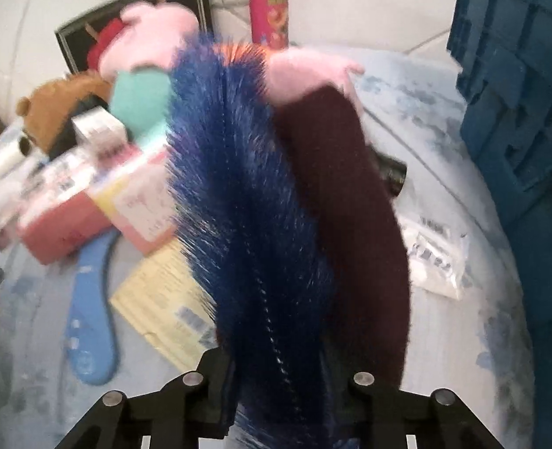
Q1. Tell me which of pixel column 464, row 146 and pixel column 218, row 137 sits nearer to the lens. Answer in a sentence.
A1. Of pixel column 464, row 146 and pixel column 218, row 137, the one in front from the camera's view is pixel column 218, row 137.

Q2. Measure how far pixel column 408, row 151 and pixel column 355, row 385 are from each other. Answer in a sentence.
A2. As the crow flies, pixel column 408, row 151 to pixel column 355, row 385 is 26.7 centimeters.

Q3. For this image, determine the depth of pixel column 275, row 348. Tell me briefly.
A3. Pixel column 275, row 348 is at a depth of 9.7 centimeters.

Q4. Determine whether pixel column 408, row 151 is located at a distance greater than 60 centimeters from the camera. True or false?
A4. False

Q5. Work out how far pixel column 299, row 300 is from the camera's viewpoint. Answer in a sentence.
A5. The image puts pixel column 299, row 300 at a depth of 10.2 centimeters.

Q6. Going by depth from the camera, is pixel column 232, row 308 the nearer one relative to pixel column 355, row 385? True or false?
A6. False

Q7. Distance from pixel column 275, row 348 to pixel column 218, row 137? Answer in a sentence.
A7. The estimated distance from pixel column 275, row 348 to pixel column 218, row 137 is 8.7 centimeters.

